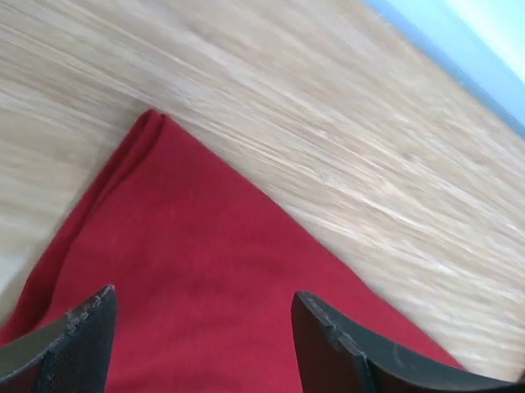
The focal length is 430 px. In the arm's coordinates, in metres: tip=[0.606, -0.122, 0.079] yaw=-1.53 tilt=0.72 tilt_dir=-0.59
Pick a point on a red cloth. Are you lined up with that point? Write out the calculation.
Red cloth: at (205, 259)
Where the gripper would land if lowered vertically: (151, 250)
Error right in the picture: about 0.027 m
Error up in the picture: about -0.009 m
Picture right, in the arm's axes = (cos(yaw), sin(yaw)) = (cos(-1.53), sin(-1.53)) = (0.041, -0.999)
Picture up, in the arm's axes = (-sin(yaw), cos(yaw)) = (0.999, 0.041)
Move = error right * picture right + error up * picture up = 0.027 * (0.041, -0.999) + (-0.009) * (0.999, 0.041) = (-0.008, -0.027) m
Target = tip + move = (0.606, -0.122) + (-0.008, -0.027) = (0.598, -0.149) m
Length of the move = sqrt((-0.008)^2 + (-0.027)^2) = 0.028 m
Lined up (within 0.02 m)? 0.028 >= 0.02, so no
